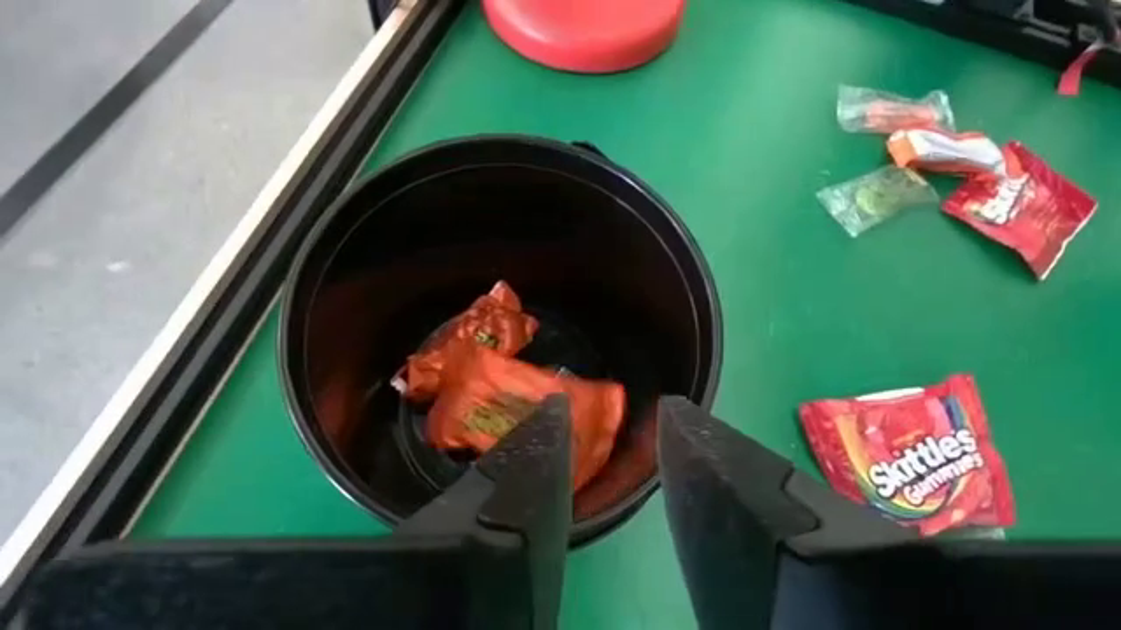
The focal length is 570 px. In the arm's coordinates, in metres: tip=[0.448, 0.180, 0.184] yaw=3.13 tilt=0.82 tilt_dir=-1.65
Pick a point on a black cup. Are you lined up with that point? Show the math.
Black cup: at (493, 209)
Spot straight below the gripper: (562, 530)
Offset right in the picture: about -0.034 m
Offset up in the picture: about 0.123 m
Picture right, in the arm's axes = (cos(yaw), sin(yaw)) = (cos(3.13), sin(3.13)) = (-1.000, 0.012)
Picture up, in the arm's axes = (-sin(yaw), cos(yaw)) = (-0.012, -1.000)
Move = offset right * picture right + offset up * picture up = -0.034 * (-1.000, 0.012) + 0.123 * (-0.012, -1.000) = (0.033, -0.123) m
Target = tip + move = (0.448, 0.180) + (0.033, -0.123) = (0.481, 0.057) m
Distance to move = sqrt(0.033^2 + (-0.123)^2) = 0.127 m
Lined up (within 0.02 m)? 0.127 >= 0.02, so no
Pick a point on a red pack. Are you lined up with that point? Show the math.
Red pack: at (1029, 210)
Spot straight below the gripper: (562, 530)
Offset right in the picture: about 0.302 m
Offset up in the picture: about 0.194 m
Picture right, in the arm's axes = (cos(yaw), sin(yaw)) = (cos(3.13), sin(3.13)) = (-1.000, 0.012)
Picture up, in the arm's axes = (-sin(yaw), cos(yaw)) = (-0.012, -1.000)
Move = offset right * picture right + offset up * picture up = 0.302 * (-1.000, 0.012) + 0.194 * (-0.012, -1.000) = (-0.304, -0.190) m
Target = tip + move = (0.448, 0.180) + (-0.304, -0.190) = (0.144, -0.010) m
Distance to move = sqrt((-0.304)^2 + (-0.190)^2) = 0.358 m
Lined up (within 0.02 m)? 0.358 >= 0.02, so no
